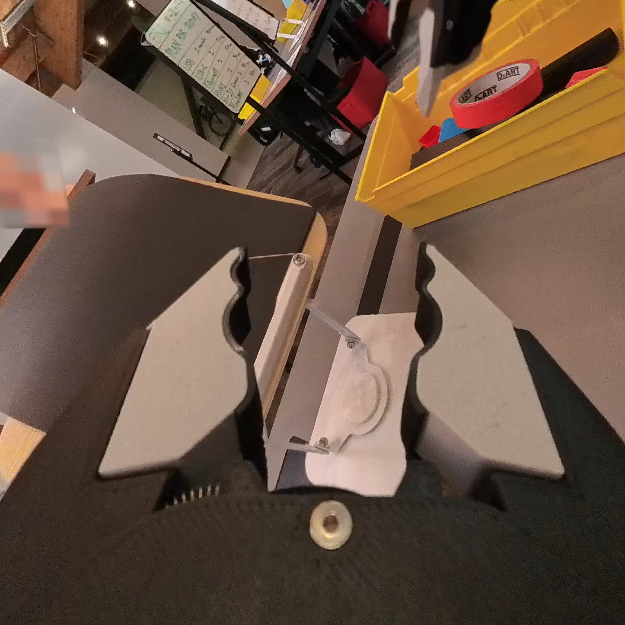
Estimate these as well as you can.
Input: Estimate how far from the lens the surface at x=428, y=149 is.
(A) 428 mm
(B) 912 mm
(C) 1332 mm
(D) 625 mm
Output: A
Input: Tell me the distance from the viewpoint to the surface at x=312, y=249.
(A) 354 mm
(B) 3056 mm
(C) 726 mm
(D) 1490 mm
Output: A
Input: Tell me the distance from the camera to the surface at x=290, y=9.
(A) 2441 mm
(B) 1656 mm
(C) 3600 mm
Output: A
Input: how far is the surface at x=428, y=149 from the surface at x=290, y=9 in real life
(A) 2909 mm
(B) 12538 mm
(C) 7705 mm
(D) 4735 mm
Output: A
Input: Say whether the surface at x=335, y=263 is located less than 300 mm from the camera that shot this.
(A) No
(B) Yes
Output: A
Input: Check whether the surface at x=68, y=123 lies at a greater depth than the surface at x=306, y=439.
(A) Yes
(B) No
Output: A
